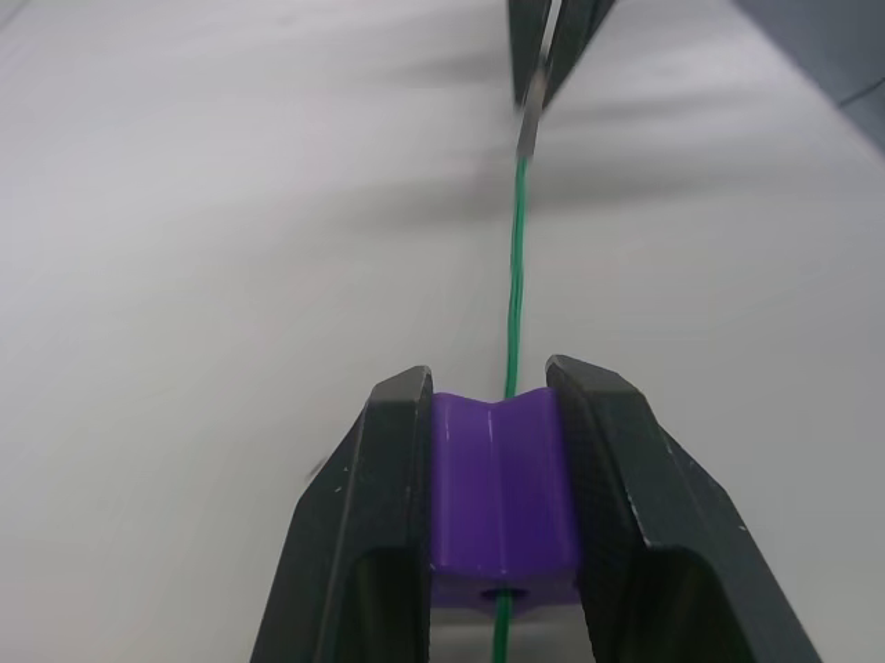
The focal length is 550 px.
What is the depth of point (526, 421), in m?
0.086
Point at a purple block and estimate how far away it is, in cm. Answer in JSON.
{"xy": [502, 517], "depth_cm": 7.7}
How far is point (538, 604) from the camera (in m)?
0.083
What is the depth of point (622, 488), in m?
0.061
